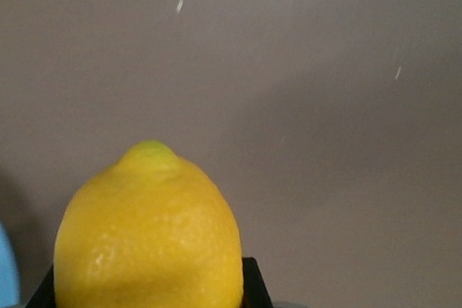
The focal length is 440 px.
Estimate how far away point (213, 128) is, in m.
0.297
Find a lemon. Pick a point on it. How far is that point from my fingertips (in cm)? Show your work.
Where the fingertips would meet: pixel (155, 277), depth ≈ 16.4 cm
Lemon: pixel (150, 277), depth ≈ 11.6 cm
Ahead = object depth - fingertip depth = 11.6 - 16.4 = -4.8 cm
Right of the fingertips ≈ 0.2 cm
Down from the fingertips ≈ -1.7 cm
Distance = √(ahead² + right² + down²) = √((-4.8)² + 0.2² + (-1.7)²) = 5.1 cm
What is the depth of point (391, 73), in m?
0.300
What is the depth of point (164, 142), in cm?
29.5
